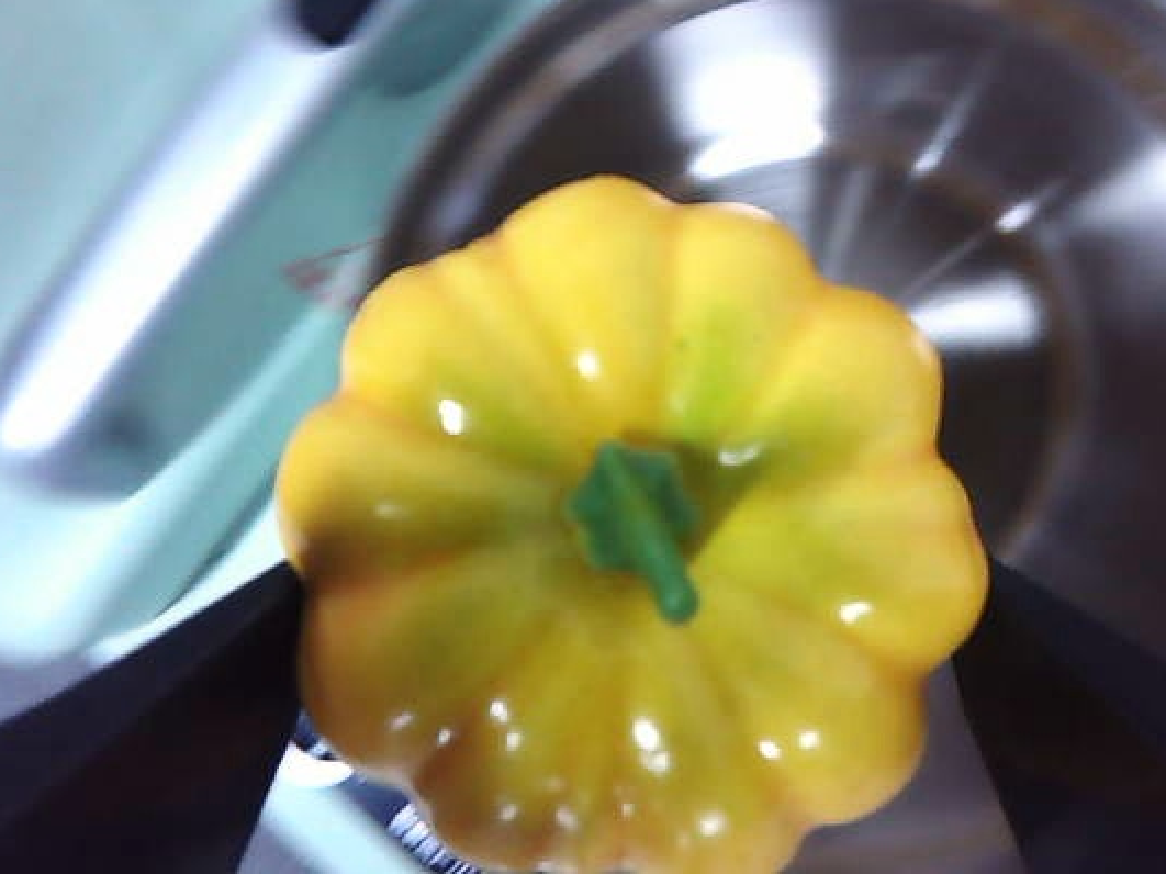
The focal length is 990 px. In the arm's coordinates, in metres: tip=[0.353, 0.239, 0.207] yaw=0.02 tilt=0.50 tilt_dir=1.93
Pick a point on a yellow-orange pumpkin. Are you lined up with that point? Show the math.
Yellow-orange pumpkin: pixel (635, 521)
Spot straight below the gripper: (638, 581)
Gap right in the picture ≈ 0.006 m
Gap up in the picture ≈ 0.011 m
Picture right, in the arm's axes = (cos(yaw), sin(yaw)) = (cos(0.02), sin(0.02)) = (1.000, 0.020)
Picture up, in the arm's axes = (-sin(yaw), cos(yaw)) = (-0.020, 1.000)
Move = gap right × picture right + gap up × picture up = 0.006 × (1.000, 0.020) + 0.011 × (-0.020, 1.000) = (0.006, 0.011) m
Goal = tip + move = (0.353, 0.239) + (0.006, 0.011) = (0.359, 0.250) m
Distance to move = √(0.006² + 0.011²) = 0.013 m
Lined up (within 0.02 m)? 0.013 < 0.02, so yes
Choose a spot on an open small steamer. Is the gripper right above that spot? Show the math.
Open small steamer: pixel (1096, 260)
Spot straight below the gripper: (638, 581)
Gap right in the picture ≈ 0.072 m
Gap up in the picture ≈ 0.051 m
Picture right, in the arm's axes = (cos(yaw), sin(yaw)) = (cos(0.02), sin(0.02)) = (1.000, 0.020)
Picture up, in the arm's axes = (-sin(yaw), cos(yaw)) = (-0.020, 1.000)
Move = gap right × picture right + gap up × picture up = 0.072 × (1.000, 0.020) + 0.051 × (-0.020, 1.000) = (0.071, 0.052) m
Goal = tip + move = (0.353, 0.239) + (0.071, 0.052) = (0.424, 0.291) m
Distance to move = √(0.071² + 0.052²) = 0.088 m
Lined up (within 0.02 m)? 0.088 ≥ 0.02, so no
